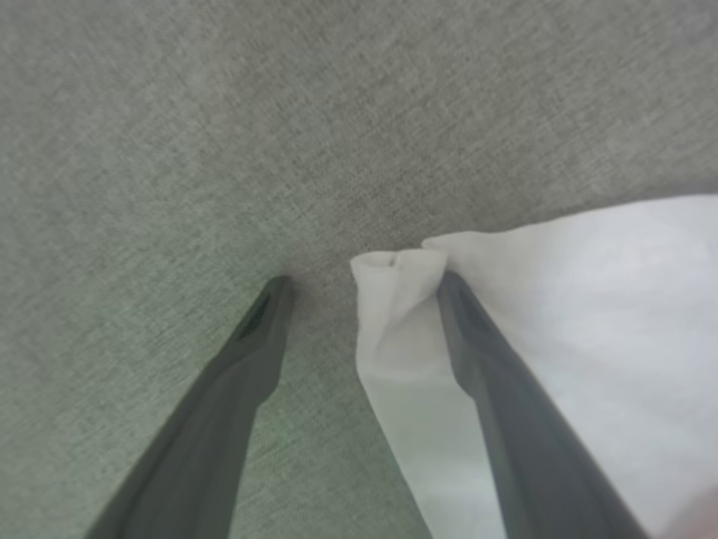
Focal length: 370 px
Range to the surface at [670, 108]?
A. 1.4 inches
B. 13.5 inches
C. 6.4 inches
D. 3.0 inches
D
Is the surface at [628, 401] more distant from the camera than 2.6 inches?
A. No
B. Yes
B
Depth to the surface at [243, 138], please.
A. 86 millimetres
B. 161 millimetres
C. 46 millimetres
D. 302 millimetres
A
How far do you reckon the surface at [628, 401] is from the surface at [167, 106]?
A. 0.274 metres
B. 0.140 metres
B
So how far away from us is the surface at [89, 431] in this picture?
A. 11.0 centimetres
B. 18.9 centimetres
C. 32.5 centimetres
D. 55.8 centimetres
A
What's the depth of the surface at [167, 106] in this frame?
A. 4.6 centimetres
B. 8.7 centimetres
B
